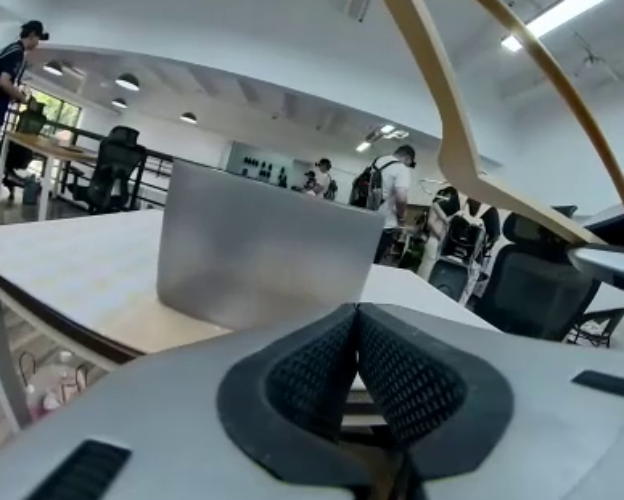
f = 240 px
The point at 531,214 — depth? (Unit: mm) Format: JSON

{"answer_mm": 182}

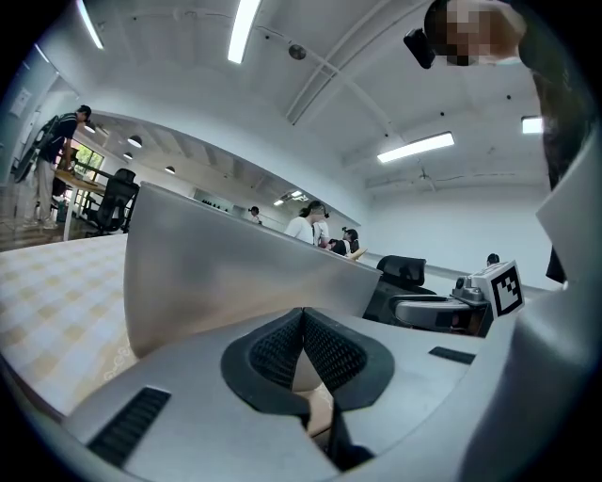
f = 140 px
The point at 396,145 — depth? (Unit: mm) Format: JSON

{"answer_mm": 2585}

